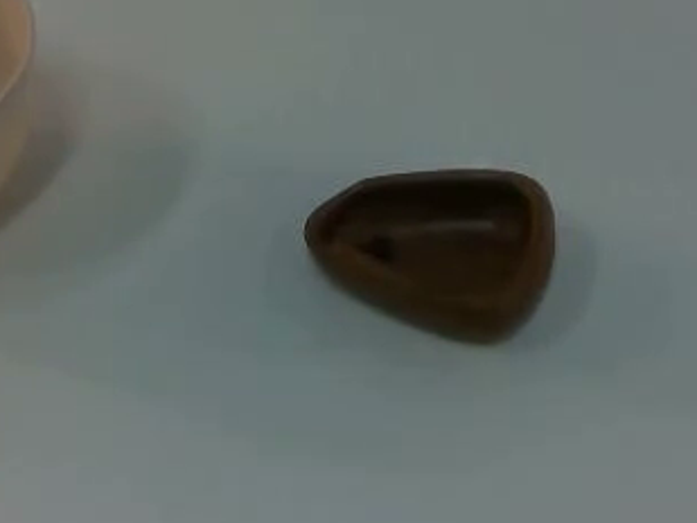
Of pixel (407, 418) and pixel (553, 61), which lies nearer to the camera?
pixel (407, 418)
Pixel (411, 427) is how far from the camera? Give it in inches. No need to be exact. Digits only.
19
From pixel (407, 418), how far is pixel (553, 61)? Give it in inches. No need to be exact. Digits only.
8
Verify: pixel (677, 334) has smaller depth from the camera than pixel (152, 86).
yes
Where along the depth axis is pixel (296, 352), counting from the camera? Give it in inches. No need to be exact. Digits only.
20
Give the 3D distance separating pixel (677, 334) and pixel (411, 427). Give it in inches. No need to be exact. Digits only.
4
